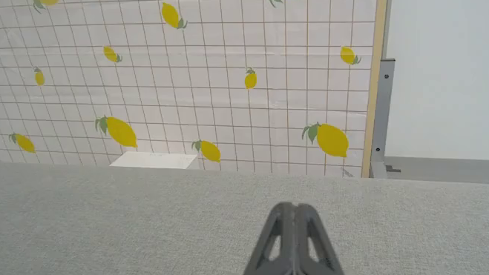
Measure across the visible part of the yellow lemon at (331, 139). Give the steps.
Actual span ≈ 11.2 cm
Edges: (310, 126), (346, 149)
Span in pixels = sqrt((346 - 310)^2 + (149 - 126)^2) = 43 px
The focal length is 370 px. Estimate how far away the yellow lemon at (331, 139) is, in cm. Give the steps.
Depth = focal length * actual span / span in pixels = 370 * 11.2 / 43 = 96.4 cm
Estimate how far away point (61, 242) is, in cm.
34.1
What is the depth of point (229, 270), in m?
0.30
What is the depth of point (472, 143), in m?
1.06
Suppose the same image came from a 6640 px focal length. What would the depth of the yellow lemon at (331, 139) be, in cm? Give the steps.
Depth = focal length * actual span / span in pixels = 6640 * 11.2 / 43 = 1729.5 cm
